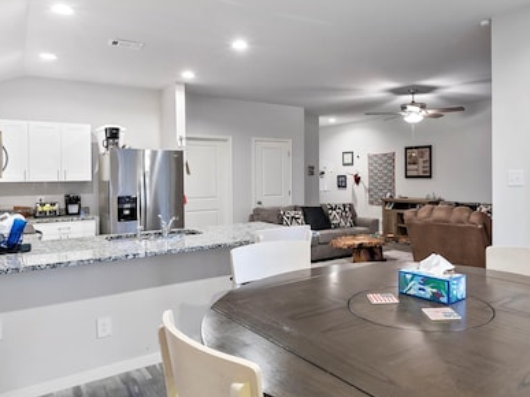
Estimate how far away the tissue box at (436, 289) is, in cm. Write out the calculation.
Edges: (397, 284), (466, 290)
True size ~ 25.6 cm
Size in the image = sqrt((466 - 397)**2 + (290 - 284)**2) = 69 px
Focal length ~ 430 px
Depth = focal length * true size / size in the image = 430 * 25.6 / 69 = 159.5 cm
